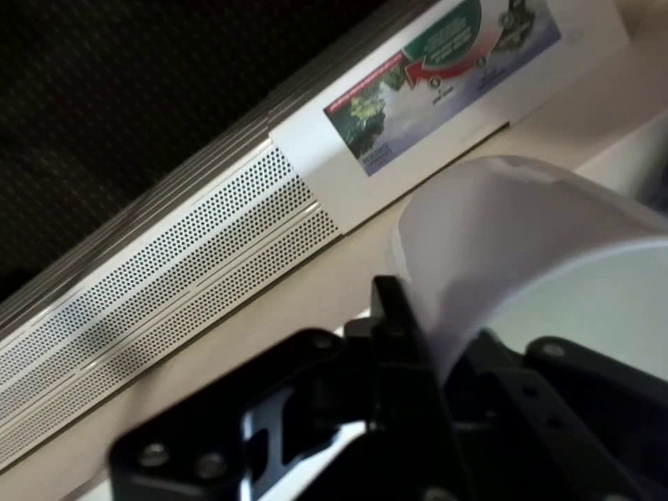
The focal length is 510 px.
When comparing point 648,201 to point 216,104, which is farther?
point 216,104

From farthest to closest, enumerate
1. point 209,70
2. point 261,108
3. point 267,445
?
point 209,70 > point 261,108 > point 267,445

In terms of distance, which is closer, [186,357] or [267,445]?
[267,445]

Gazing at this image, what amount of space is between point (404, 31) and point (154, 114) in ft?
2.42

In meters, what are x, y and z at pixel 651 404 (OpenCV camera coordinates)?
(0.063, 0.031, 0.104)

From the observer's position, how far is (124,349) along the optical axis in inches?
20.71

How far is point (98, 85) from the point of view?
0.99 meters

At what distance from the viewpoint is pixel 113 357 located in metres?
0.53

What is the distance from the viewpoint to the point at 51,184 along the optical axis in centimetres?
106.7

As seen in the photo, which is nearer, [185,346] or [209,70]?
[185,346]

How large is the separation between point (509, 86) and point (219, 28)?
699mm

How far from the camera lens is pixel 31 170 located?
41.39 inches

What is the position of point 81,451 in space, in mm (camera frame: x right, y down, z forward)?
(-252, 202, 502)

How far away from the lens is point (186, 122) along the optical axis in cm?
103.4

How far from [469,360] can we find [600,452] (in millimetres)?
40

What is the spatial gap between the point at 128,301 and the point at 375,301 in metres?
0.41

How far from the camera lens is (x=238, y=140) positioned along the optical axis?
59.7 centimetres

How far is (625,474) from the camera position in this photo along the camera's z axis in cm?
7.7

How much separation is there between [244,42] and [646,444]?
3.320 feet

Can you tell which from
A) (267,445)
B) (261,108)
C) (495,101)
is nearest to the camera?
(267,445)

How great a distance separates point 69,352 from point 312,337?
492 mm

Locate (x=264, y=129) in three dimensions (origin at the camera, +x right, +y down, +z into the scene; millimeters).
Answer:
(-71, -124, 519)

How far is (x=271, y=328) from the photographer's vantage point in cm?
43.6
